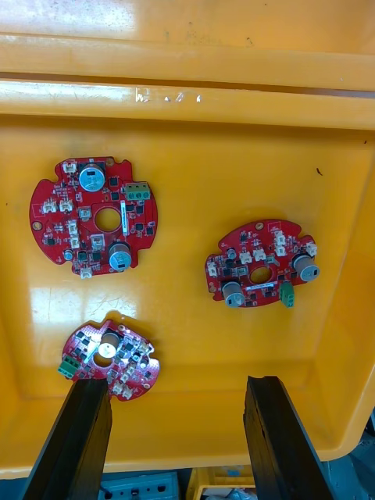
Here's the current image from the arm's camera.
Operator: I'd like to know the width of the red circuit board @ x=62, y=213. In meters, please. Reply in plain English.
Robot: The width of the red circuit board @ x=62, y=213 is 0.092 metres.
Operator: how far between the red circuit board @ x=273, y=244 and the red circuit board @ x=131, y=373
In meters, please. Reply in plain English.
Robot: Measured point to point, the red circuit board @ x=273, y=244 and the red circuit board @ x=131, y=373 are 0.177 metres apart.
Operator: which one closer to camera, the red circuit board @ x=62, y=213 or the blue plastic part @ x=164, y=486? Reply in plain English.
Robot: In the depth comparison of the red circuit board @ x=62, y=213 and the blue plastic part @ x=164, y=486, the closer one is the red circuit board.
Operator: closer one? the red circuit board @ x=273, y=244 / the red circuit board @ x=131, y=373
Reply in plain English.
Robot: Weighing the red circuit board @ x=273, y=244 against the red circuit board @ x=131, y=373 for camera distance, the nearer is the red circuit board @ x=273, y=244.
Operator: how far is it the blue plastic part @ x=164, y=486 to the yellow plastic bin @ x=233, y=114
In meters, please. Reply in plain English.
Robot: The straight-line distance between the blue plastic part @ x=164, y=486 and the yellow plastic bin @ x=233, y=114 is 2.007 metres.
